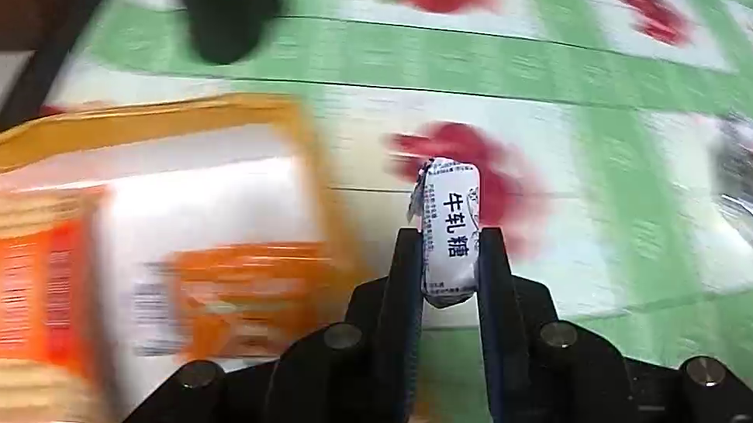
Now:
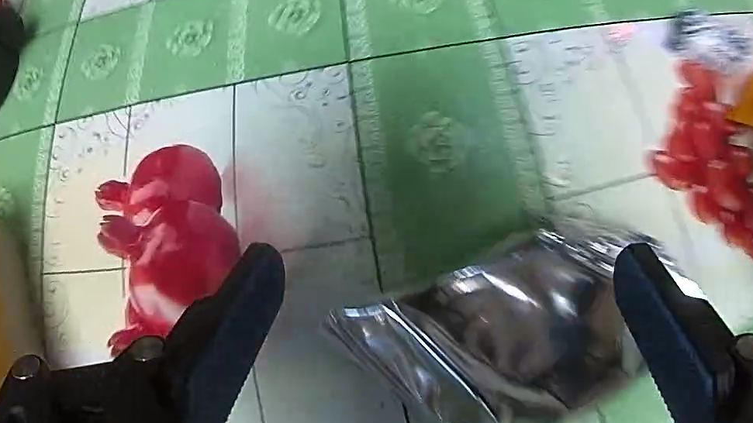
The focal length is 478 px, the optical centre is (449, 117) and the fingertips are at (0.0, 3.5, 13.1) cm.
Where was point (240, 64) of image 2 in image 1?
[497, 86]
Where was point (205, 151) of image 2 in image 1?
[485, 131]
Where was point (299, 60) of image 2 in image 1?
[537, 94]
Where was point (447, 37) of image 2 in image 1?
[614, 102]
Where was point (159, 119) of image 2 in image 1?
[439, 104]
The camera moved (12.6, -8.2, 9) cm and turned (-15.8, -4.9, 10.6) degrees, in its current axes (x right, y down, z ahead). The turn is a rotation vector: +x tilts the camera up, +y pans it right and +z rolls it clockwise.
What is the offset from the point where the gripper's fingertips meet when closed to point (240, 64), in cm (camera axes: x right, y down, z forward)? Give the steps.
Match in image 1: (497, 86)
Lens distortion: large, but it mostly cancels out here
Without the rotation = (497, 86) rotated by (15.8, 4.9, -10.6) degrees = (523, -66)
Shift in x = 523 - 240 = 283 px
Pixels from centre = 523 - 449 = 74 px
Depth = (focal length * move right - pixels from centre * move ahead) / shift = (478 * 12.6 - 74 * 9) / 283 = (6022.8 - 666) / 283 = 5356.8 / 283 = 18.9 cm
Right of the camera ≈ -8.9 cm
Down from the camera ≈ -2.2 cm
Offset = (right, down, depth) - fingertips = (-8.9, -2.2, 18.9) - (0.0, 3.5, 13.1) = (-8.9, -5.7, 5.8) cm
Between the fingers? no
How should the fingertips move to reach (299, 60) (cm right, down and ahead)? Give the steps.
Match in image 1: (537, 94)
Lens distortion: small
Without the rotation = (537, 94) rotated by (15.8, 4.9, -10.6) degrees = (568, -66)
Shift in x = 568 - 299 = 269 px
Pixels from centre = 568 - 449 = 119 px
Depth = (focal length * move right - pixels from centre * move ahead) / shift = (478 * 12.6 - 119 * 9) / 269 = (6022.8 - 1071) / 269 = 4951.8 / 269 = 18.4 cm
Right of the camera ≈ -6.0 cm
Down from the camera ≈ -2.3 cm
Offset = (right, down, depth) - fingertips = (-6.0, -2.3, 18.4) - (0.0, 3.5, 13.1) = (-6.0, -5.8, 5.3) cm
Between the fingers? no
